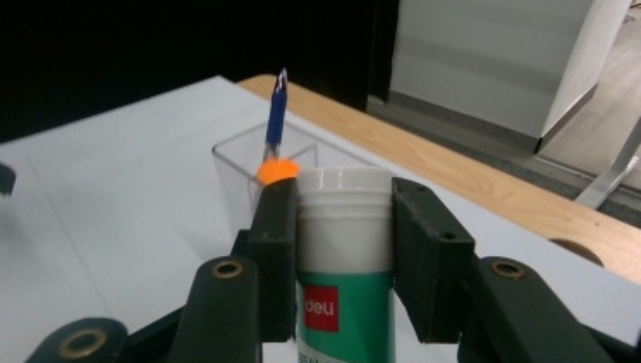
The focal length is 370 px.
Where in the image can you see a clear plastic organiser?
(234, 155)

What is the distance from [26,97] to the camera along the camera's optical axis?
881mm

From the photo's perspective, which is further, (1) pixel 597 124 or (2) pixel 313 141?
(1) pixel 597 124

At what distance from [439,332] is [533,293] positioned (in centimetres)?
2.1

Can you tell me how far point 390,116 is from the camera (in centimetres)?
187.4

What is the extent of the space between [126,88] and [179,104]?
0.64 m

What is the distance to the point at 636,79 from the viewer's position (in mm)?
2165

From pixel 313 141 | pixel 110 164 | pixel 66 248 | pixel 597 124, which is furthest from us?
pixel 597 124

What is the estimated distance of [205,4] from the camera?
1.13 meters

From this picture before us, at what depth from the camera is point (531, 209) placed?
380mm

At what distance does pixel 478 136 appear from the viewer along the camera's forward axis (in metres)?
1.69

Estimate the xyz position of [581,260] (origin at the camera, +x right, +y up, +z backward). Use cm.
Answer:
(20.7, -6.3, -29.9)

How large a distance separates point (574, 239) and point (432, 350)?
0.20 meters

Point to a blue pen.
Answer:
(277, 112)

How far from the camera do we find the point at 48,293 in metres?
0.28

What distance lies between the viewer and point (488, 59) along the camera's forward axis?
5.055 feet

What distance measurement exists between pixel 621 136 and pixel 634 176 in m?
0.34

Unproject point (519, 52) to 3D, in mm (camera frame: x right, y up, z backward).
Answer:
(761, 492, -1450)

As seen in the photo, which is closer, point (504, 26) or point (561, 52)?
point (561, 52)

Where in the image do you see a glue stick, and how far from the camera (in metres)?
[342, 267], 0.080 metres
